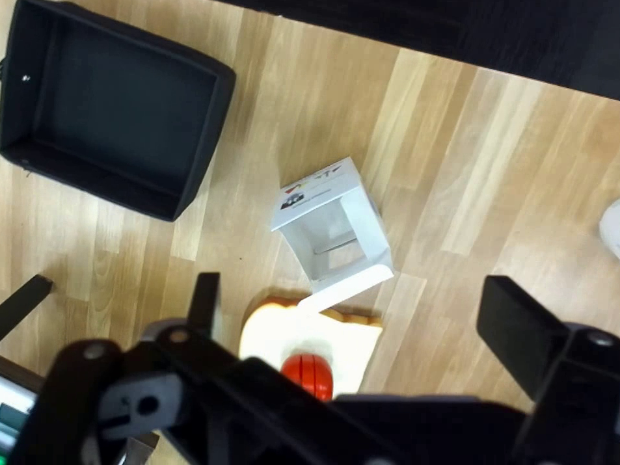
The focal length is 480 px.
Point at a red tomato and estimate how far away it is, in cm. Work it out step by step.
Location: (306, 369)
Opposite edges: (289, 357), (332, 386)
Apparent size = sqrt((332 - 289)**2 + (386 - 357)**2) = 52 px
Real size ~ 4.9 cm
Depth = focal length * real size / apparent size = 480 * 4.9 / 52 = 45.2 cm
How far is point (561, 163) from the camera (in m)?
0.416
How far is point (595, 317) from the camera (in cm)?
46.3
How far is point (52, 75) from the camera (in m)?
0.428
